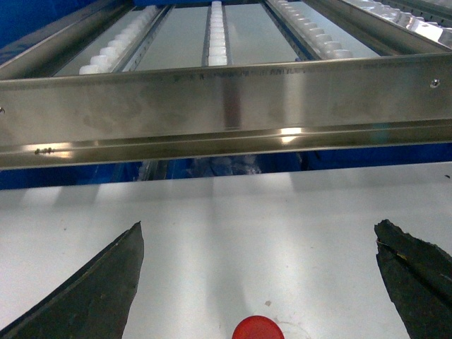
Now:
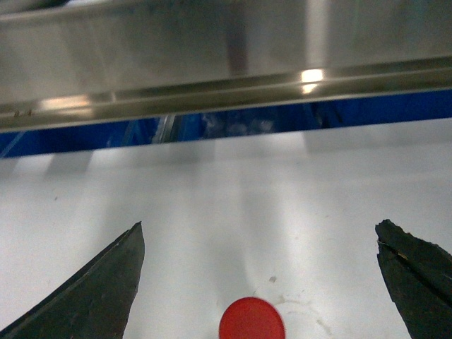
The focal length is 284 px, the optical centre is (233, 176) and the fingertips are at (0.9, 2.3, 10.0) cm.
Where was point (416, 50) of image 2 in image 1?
[380, 116]
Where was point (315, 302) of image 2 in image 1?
[304, 323]
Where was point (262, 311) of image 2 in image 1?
[267, 327]
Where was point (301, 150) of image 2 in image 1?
[288, 189]
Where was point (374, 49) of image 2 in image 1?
[348, 114]
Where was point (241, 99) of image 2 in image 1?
[233, 148]
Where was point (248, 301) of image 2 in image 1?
[254, 319]
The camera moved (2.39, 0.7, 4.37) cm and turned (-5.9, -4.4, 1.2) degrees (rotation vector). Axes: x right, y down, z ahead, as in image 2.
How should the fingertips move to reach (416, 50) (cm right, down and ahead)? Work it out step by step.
Same point in image 1: (380, 116)
Lens distortion: small
With the camera's turn undone = (380, 116) rotated by (5.9, 4.4, -1.2) degrees = (412, 78)
Parallax in y = 78 - 50 = 28 px
Pixels from centre = 78 - 176 = -98 px
Depth = (focal length * move down - pixels from centre * move ahead) / parallax = (284 * 0.7 - (-98) * 4.37) / 28 = (198.8 - (-428.26)) / 28 = 627.06 / 28 = 22.4 cm
Right of the camera = (x - centre x) * depth / focal length = (416 - 233) * 22.4 / 284 = 14.4 cm
Down from the camera = (y - centre y) * depth / focal length = (50 - 176) * 22.4 / 284 = -9.9 cm
Offset = (right, down, depth) - fingertips = (14.4, -9.9, 22.4) - (0.9, 2.3, 10.0) = (13.5, -12.2, 12.4) cm
Between the fingers? no
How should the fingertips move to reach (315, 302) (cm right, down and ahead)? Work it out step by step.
Same point in image 1: (304, 323)
Lens distortion: small
With the camera's turn undone = (304, 323) rotated by (5.9, 4.4, -1.2) degrees = (327, 289)
Parallax in y = 289 - 302 = -13 px
Pixels from centre = 289 - 176 = 113 px
Depth = (focal length * move down - pixels from centre * move ahead) / parallax = (284 * 0.7 - 113 * 4.37) / (-13) = (198.8 - 493.81) / (-13) = -295.01 / (-13) = 22.7 cm
Right of the camera = (x - centre x) * depth / focal length = (315 - 233) * 22.7 / 284 = 6.6 cm
Down from the camera = (y - centre y) * depth / focal length = (302 - 176) * 22.7 / 284 = 10.1 cm
Offset = (right, down, depth) - fingertips = (6.6, 10.1, 22.7) - (0.9, 2.3, 10.0) = (5.7, 7.8, 12.7) cm
Between the fingers? no
